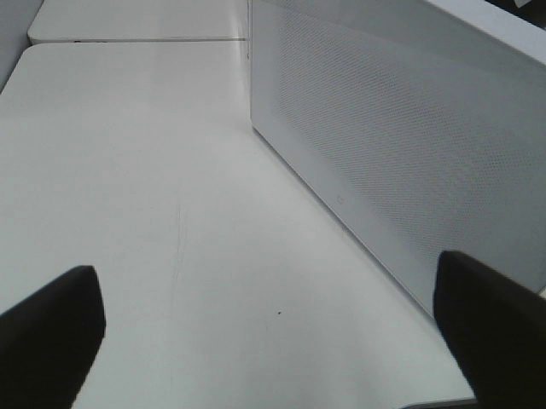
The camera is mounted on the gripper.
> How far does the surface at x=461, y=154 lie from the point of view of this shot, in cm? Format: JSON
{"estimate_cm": 27.7}
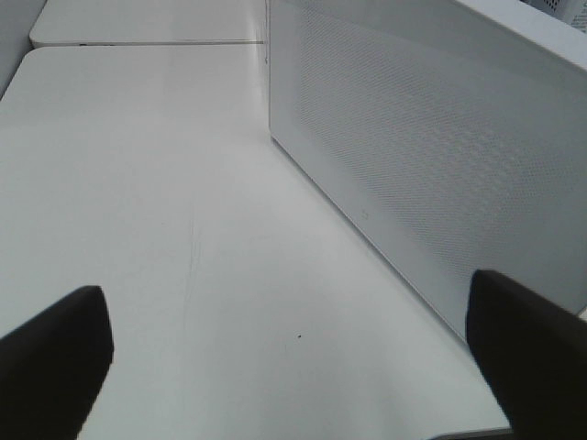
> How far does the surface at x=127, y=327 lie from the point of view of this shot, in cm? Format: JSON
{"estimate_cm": 38.1}
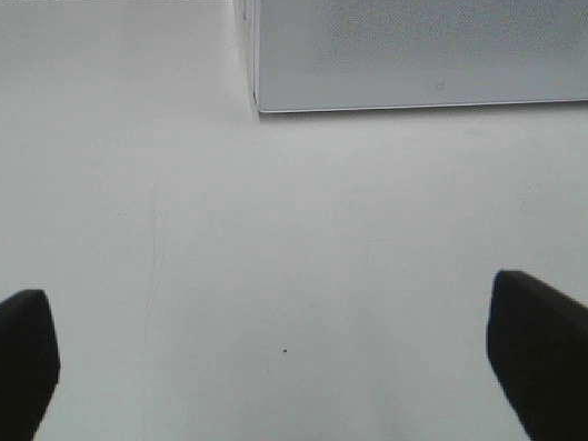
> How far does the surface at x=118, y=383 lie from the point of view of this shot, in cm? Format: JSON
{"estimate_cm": 36.5}
